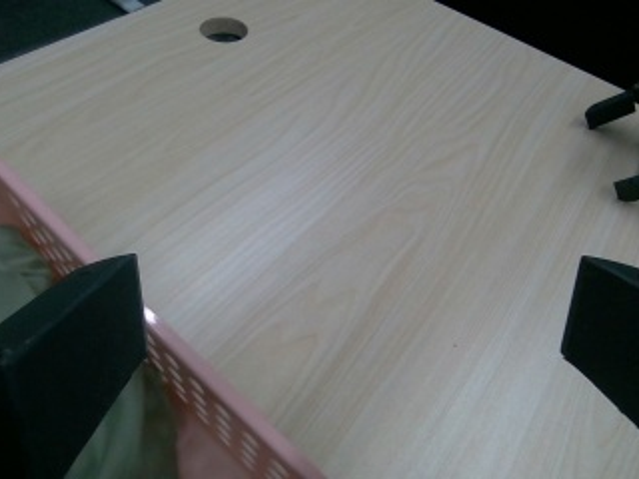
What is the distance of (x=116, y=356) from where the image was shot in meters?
0.08

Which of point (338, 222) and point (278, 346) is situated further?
point (338, 222)

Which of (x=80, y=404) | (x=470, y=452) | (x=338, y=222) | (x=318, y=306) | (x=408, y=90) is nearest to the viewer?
(x=80, y=404)

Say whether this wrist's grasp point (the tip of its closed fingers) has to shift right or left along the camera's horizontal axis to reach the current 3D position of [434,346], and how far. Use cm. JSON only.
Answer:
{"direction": "right", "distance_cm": 6.4}

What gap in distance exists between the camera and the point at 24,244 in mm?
226

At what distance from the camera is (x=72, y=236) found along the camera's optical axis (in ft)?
0.62

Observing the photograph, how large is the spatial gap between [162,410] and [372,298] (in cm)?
14.5

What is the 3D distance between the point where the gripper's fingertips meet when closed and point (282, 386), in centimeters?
15.8

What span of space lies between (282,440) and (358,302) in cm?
14.0

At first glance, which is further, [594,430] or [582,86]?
[582,86]

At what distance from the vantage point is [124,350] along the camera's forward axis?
0.08m

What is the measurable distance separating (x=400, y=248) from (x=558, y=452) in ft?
0.51

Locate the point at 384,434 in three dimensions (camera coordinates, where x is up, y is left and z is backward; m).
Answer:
(-0.108, -0.036, -0.240)

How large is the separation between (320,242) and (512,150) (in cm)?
21.5

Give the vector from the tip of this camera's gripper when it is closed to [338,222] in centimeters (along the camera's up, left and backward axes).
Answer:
(2.0, -0.5, -20.7)

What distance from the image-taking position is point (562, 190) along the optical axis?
376 mm

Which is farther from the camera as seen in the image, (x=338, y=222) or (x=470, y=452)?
(x=338, y=222)

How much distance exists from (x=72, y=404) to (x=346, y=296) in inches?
8.98

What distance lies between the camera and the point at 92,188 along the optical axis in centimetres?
31.1

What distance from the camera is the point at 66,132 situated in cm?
34.1

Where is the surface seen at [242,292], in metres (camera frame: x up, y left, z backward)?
(-0.034, 0.049, -0.278)

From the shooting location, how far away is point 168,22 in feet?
1.46

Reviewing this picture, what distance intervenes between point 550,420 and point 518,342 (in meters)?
0.05

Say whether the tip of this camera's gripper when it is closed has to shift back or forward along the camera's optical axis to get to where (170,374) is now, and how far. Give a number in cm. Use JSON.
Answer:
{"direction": "forward", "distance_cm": 8.2}

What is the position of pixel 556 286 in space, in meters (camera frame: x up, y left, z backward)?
(-0.034, -0.172, -0.314)

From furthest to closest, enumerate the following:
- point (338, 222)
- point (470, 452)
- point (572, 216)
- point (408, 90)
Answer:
point (408, 90) → point (572, 216) → point (338, 222) → point (470, 452)

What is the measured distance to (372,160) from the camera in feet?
1.20
